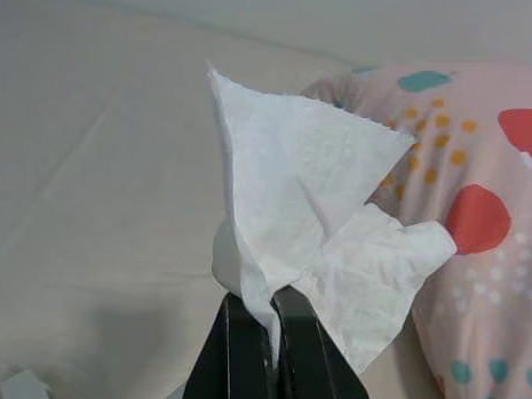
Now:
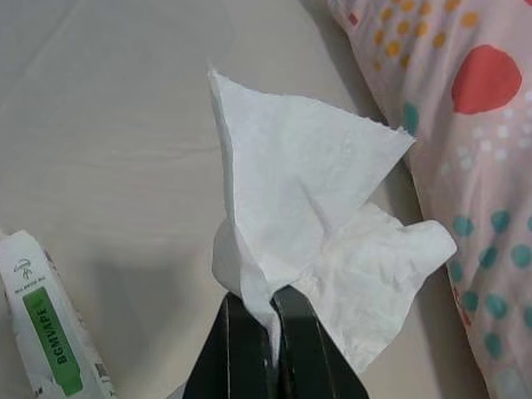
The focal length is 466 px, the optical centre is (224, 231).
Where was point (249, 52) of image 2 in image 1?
hidden
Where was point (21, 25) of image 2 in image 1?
[41, 146]
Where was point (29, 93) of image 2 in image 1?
[43, 214]
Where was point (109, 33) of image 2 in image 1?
[121, 153]
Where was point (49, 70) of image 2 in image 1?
[64, 191]
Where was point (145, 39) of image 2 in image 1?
[155, 159]
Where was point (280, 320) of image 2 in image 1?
on the gripper
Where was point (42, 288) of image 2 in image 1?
out of view
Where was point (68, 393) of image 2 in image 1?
out of view
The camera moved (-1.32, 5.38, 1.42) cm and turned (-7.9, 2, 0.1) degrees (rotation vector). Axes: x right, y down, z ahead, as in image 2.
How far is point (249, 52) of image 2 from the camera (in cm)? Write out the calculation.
Same point in image 1: hidden, so can't triangulate
Depth ≈ 50.8 cm
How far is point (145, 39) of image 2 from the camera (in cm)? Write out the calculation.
Same point in image 1: (155, 159)
Lens distortion: small
With the camera's turn undone = (155, 159) rotated by (7.9, -2, -0.1) degrees = (136, 91)
Disparity in y = 91 - 39 = 52 px
Pixels from centre = 91 - 231 = -140 px
Depth = (focal length × move down - pixels from centre × move ahead) / disparity = (466 × 5.38 - (-140) × 1.42) / 52 = (2507.08 - (-198.8)) / 52 = 2705.88 / 52 = 52.0 cm
